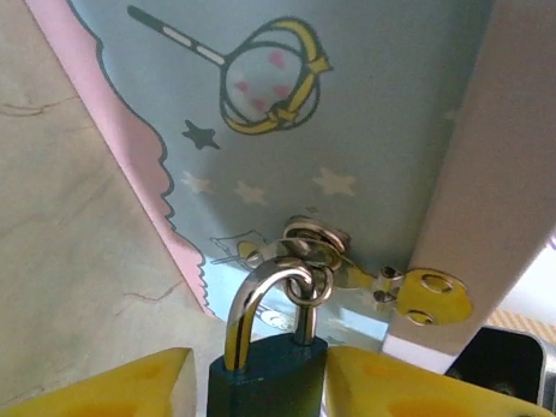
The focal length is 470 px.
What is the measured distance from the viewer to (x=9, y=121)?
6.7 cm

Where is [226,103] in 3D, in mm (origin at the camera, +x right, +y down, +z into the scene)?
(-7, -14, 61)

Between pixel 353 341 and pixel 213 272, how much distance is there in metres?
0.04

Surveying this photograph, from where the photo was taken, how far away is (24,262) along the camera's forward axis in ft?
0.26

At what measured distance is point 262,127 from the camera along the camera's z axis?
0.205 feet

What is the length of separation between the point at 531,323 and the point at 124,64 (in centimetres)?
63.6

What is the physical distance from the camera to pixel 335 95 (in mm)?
53

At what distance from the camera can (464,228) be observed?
6.1 cm

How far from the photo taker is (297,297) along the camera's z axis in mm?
84

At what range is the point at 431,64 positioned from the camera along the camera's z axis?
0.04 metres

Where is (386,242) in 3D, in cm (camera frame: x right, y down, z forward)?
(1.6, 0.5, 7.2)

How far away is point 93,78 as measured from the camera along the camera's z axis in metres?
0.07

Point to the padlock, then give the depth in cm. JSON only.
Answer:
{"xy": [265, 412], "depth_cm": 8.0}

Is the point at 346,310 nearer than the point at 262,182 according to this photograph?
No

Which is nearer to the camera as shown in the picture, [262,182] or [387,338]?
[262,182]

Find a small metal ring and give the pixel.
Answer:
(326, 290)

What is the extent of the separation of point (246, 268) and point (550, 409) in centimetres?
11.4

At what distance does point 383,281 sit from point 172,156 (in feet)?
0.14

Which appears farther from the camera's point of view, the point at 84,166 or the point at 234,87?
the point at 84,166
